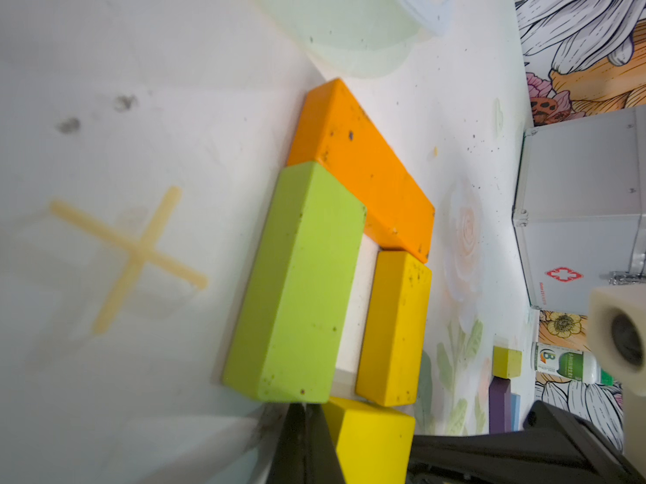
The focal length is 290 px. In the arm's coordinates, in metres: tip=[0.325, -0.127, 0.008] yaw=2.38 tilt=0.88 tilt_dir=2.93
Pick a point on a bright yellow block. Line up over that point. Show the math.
Bright yellow block: pixel (371, 456)
Going straight down, the gripper lands at: (299, 412)
Error right in the image ≈ 0.023 m
Error up in the image ≈ -0.020 m
Image right, in the arm's axes = (cos(yaw), sin(yaw)) = (cos(2.38), sin(2.38)) = (-0.724, 0.690)
Image up, in the arm's axes = (-sin(yaw), cos(yaw)) = (-0.690, -0.724)
Move = error right * image right + error up * image up = 0.023 * (-0.724, 0.690) + (-0.020) * (-0.690, -0.724) = (-0.003, 0.030) m
Goal = tip + move = (0.325, -0.127) + (-0.003, 0.030) = (0.322, -0.097) m
Distance to move = sqrt((-0.003)^2 + 0.030^2) = 0.030 m
Lined up already (within 0.02 m)? 0.030 >= 0.02, so no
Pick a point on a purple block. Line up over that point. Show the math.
Purple block: pixel (499, 405)
Going straight down, the gripper lands at: (299, 412)
Error right in the image ≈ 0.273 m
Error up in the image ≈ -0.107 m, after correcting for the viewing angle (in raw pixels, the point is above the landing spot)
Image right, in the arm's axes = (cos(yaw), sin(yaw)) = (cos(2.38), sin(2.38)) = (-0.724, 0.690)
Image up, in the arm's axes = (-sin(yaw), cos(yaw)) = (-0.690, -0.724)
Move = error right * image right + error up * image up = 0.273 * (-0.724, 0.690) + (-0.107) * (-0.690, -0.724) = (-0.124, 0.266) m
Goal = tip + move = (0.325, -0.127) + (-0.124, 0.266) = (0.201, 0.139) m
Distance to move = sqrt((-0.124)^2 + 0.266^2) = 0.293 m
Lined up already (within 0.02 m)? 0.293 >= 0.02, so no
